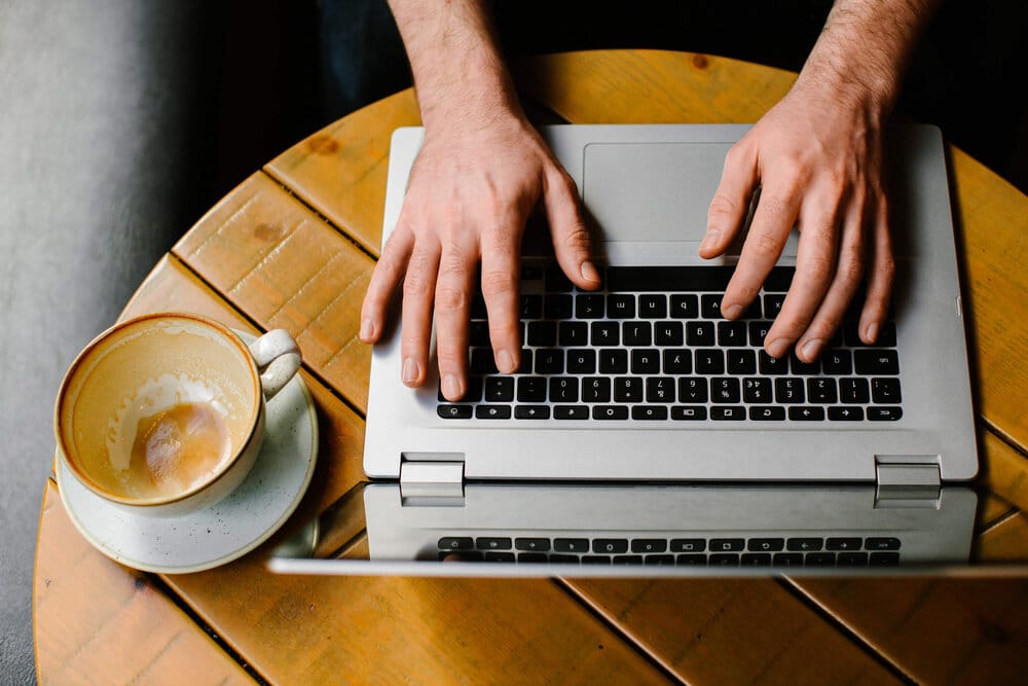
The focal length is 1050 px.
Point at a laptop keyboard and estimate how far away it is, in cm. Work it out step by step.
Location: (671, 356)
Edge pixels: (470, 348), (897, 368)
Span in the image = √((897 − 470)² + (368 − 348)²) = 427 px
Physical span ≈ 23.2 cm
Depth = focal length × physical span / span in the image = 1050 × 23.2 / 427 = 57.0 cm
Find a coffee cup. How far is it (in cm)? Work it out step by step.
Location: (169, 411)
Edge pixels: (62, 461), (298, 350)
Span in the image = √((298 − 62)² + (461 − 350)²) = 261 px
Physical span ≈ 13.7 cm
Depth = focal length × physical span / span in the image = 1050 × 13.7 / 261 = 55.1 cm
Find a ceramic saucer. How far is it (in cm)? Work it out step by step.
Location: (221, 517)
Edge pixels: (100, 550), (316, 452)
Span in the image = √((316 − 100)² + (550 − 452)²) = 237 px
Physical span ≈ 12.4 cm
Depth = focal length × physical span / span in the image = 1050 × 12.4 / 237 = 54.9 cm
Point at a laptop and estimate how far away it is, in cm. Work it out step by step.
Location: (677, 397)
Edge pixels: (277, 556), (965, 351)
Span in the image = √((965 − 277)² + (556 − 351)²) = 718 px
Physical span ≈ 38.4 cm
Depth = focal length × physical span / span in the image = 1050 × 38.4 / 718 = 56.2 cm
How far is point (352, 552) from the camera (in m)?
0.484
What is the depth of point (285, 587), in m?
0.554
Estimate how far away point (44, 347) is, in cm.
73.0
